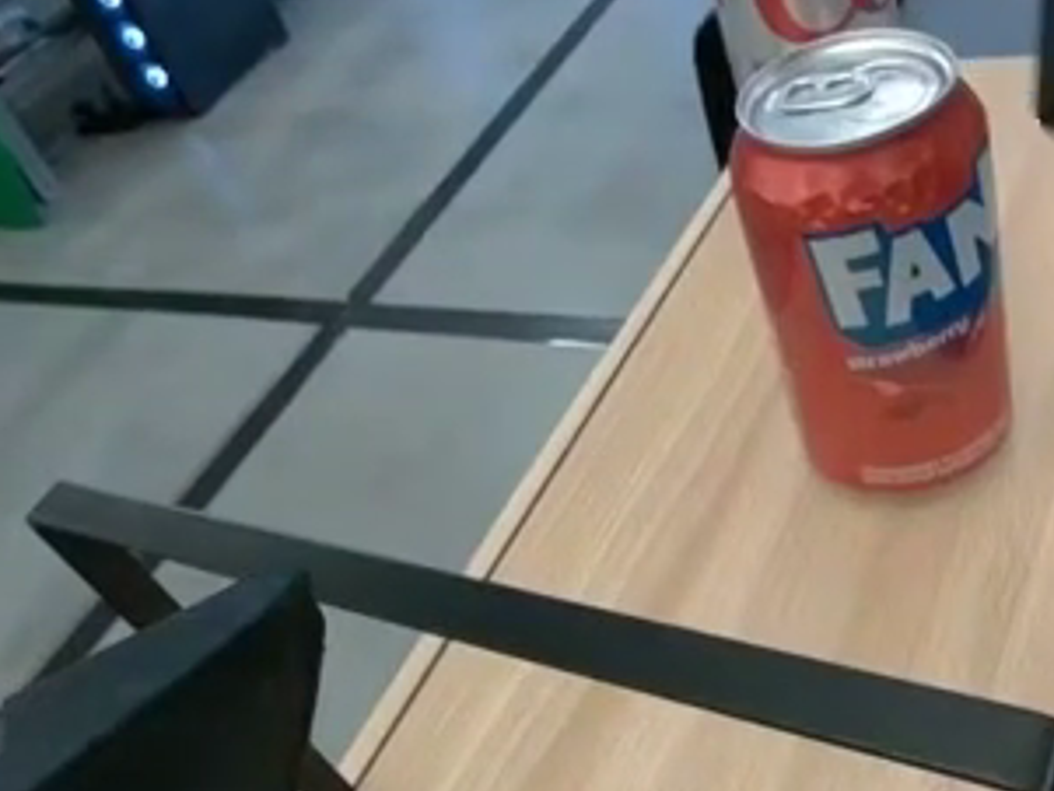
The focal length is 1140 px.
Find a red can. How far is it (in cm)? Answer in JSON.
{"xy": [859, 148], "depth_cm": 27.1}
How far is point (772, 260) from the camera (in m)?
0.303
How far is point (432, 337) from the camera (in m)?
2.164
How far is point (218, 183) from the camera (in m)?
2.977
